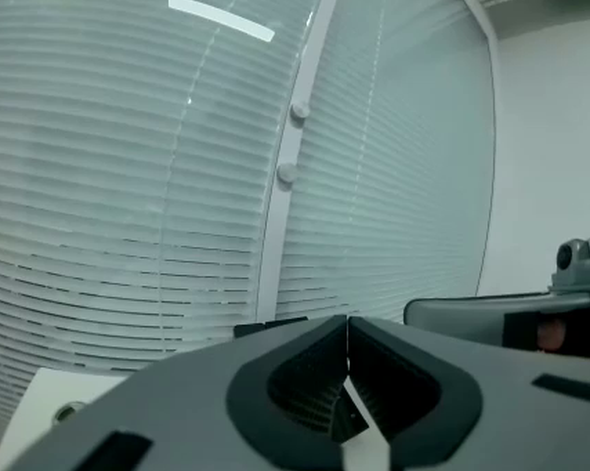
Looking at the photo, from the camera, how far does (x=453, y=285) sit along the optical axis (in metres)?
0.674

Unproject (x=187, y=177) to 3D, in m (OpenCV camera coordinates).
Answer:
(-0.155, -0.079, 0.286)

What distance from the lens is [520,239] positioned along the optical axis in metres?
0.626

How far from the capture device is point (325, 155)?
0.360 metres

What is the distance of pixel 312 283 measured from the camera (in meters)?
0.399

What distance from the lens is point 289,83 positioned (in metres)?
0.307

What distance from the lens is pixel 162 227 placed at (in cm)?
28.5

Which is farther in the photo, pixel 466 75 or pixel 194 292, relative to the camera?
pixel 466 75

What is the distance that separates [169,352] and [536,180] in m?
1.430

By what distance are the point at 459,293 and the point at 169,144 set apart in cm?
104.9

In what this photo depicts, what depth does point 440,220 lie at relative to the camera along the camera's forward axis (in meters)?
0.552

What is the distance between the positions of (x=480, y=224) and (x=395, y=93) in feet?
2.426

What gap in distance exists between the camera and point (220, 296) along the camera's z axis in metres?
0.337

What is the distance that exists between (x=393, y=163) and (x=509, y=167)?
34.51 inches

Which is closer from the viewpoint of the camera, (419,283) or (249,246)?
(249,246)

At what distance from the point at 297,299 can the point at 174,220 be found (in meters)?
0.244

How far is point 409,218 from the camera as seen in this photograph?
48.7cm

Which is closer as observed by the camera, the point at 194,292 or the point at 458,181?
the point at 194,292

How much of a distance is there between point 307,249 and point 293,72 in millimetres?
315

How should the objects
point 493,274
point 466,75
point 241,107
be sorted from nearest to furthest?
point 241,107
point 466,75
point 493,274

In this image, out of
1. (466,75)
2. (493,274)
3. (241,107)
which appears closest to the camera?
(241,107)

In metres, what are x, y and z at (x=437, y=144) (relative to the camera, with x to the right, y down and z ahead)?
(0.418, -0.277, 0.493)

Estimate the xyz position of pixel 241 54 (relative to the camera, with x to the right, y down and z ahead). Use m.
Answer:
(-0.101, -0.281, 0.269)
